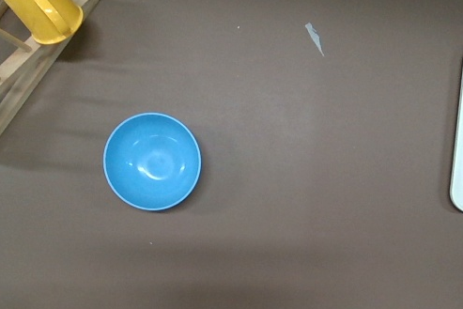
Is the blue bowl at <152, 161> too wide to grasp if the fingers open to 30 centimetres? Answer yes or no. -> no
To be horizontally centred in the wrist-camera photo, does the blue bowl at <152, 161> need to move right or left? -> right
